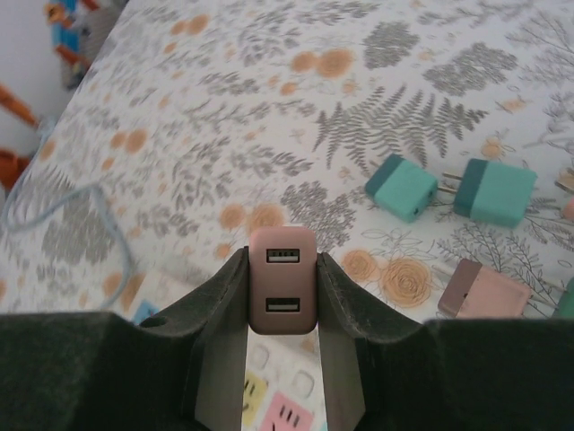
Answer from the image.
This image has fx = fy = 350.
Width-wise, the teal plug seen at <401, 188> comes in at 4.8 centimetres.
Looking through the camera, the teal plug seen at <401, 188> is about 28.2 centimetres away.
